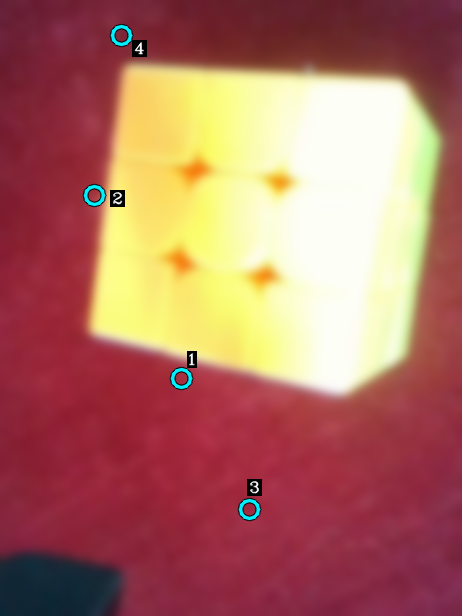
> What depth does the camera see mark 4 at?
208 millimetres
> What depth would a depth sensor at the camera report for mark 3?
198 millimetres
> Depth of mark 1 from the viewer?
204 millimetres
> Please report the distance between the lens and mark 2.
213 millimetres
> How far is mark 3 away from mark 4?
143 millimetres
